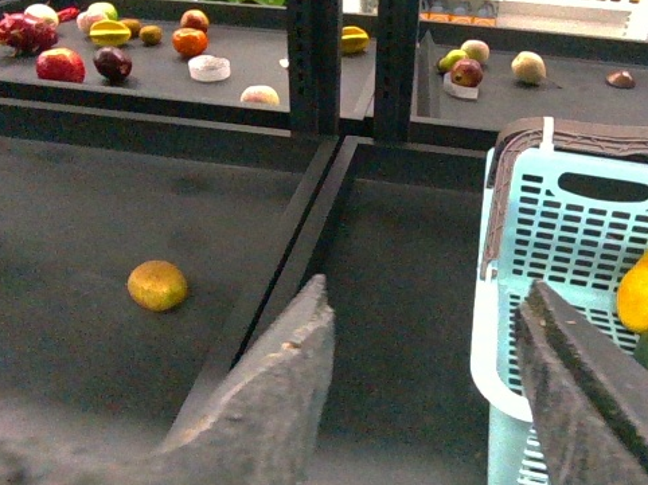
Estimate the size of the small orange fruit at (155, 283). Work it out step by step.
True span ≈ 7.3 cm
Opposite edges: (138, 266), (177, 305)
Span in the image = √((177 - 138)² + (305 - 266)²) = 55 px
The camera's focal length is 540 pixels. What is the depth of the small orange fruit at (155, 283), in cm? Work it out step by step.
Distance = focal length · true span / span in the image = 540 · 7.3 / 55 = 71.7 cm
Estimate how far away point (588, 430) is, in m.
0.072
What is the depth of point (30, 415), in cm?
54.3
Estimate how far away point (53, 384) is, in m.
0.576
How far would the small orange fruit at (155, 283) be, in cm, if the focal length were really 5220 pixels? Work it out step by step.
Distance = focal length · true span / span in the image = 5220 · 7.3 / 55 = 692.8 cm
